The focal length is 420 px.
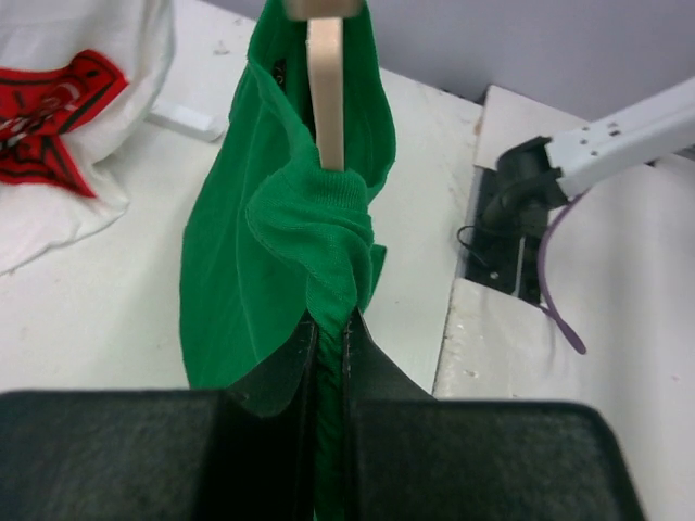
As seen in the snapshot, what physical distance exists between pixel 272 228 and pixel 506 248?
1.717 ft

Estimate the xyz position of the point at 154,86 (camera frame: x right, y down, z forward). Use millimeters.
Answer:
(-198, -176, 416)

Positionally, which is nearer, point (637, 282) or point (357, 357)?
point (357, 357)

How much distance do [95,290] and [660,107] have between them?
623mm

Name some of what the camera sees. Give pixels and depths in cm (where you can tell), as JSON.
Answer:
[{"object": "hanger", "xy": [327, 88]}, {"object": "t-shirt", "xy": [273, 217], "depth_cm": 13.3}]

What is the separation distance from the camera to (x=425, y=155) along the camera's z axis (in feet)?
2.163

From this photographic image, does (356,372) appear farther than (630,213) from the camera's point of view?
No

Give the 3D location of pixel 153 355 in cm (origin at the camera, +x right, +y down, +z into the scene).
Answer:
(-21.7, 9.9, 45.6)

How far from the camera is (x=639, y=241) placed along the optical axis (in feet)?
2.156

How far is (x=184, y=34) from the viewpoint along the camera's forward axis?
2.213 ft

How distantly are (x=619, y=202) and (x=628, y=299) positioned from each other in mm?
177

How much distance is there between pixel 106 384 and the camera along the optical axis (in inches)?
17.10

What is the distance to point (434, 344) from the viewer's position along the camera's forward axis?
20.60 inches

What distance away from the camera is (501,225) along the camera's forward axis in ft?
1.792

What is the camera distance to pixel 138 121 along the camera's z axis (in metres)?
0.450

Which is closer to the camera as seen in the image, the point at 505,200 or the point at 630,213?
the point at 505,200

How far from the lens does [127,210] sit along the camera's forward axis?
523mm

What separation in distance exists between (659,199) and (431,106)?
1.370ft
